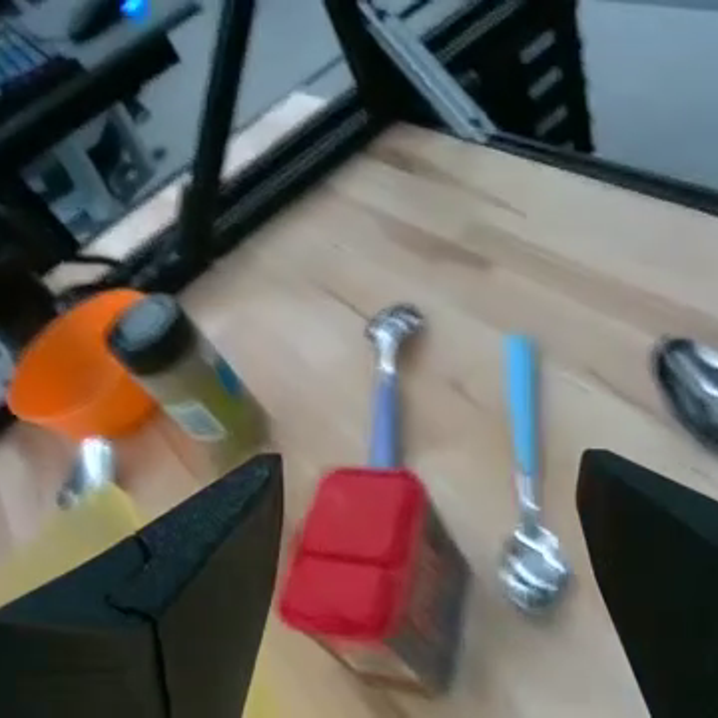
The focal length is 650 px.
The gripper's vertical error to the red lid at (363, 515), expressed in its own frame, is 82 mm down.
The distance from the camera to the red lid at (363, 515) is 246 mm.
Compared with the jaws, the red lid at (363, 515) is off to the left.
